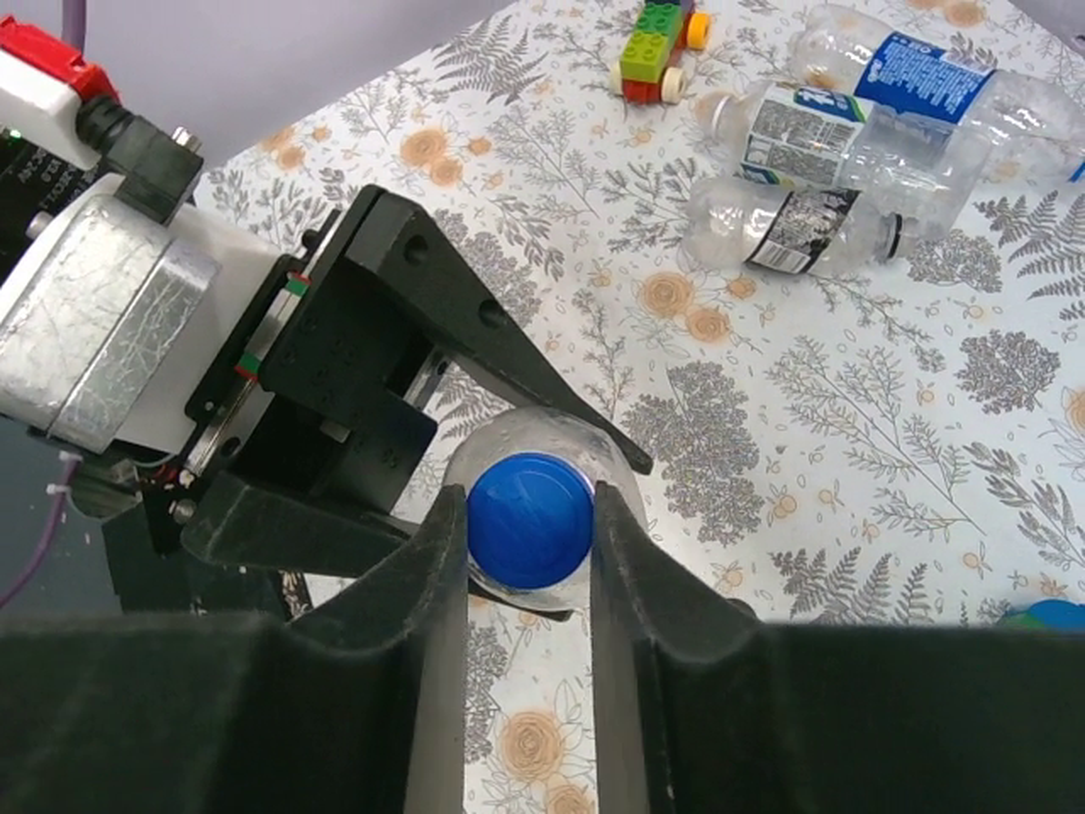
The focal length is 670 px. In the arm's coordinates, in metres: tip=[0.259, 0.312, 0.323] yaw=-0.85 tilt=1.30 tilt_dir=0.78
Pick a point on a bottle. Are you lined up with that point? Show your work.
Bottle: pixel (529, 467)
Spot straight below the gripper: (536, 500)
Offset right in the picture ~ 0.000 m
Offset up in the picture ~ 0.006 m
Picture right, in the arm's axes = (cos(yaw), sin(yaw)) = (cos(-0.85), sin(-0.85)) = (0.660, -0.751)
Picture up, in the arm's axes = (-sin(yaw), cos(yaw)) = (0.751, 0.660)
Move = offset right * picture right + offset up * picture up = 0.000 * (0.660, -0.751) + 0.006 * (0.751, 0.660) = (0.005, 0.004) m
Goal = tip + move = (0.259, 0.312) + (0.005, 0.004) = (0.264, 0.316) m
Length of the move = sqrt(0.005**2 + 0.004**2) = 0.006 m
Lined up (within 0.02 m)? 0.006 < 0.02, so yes
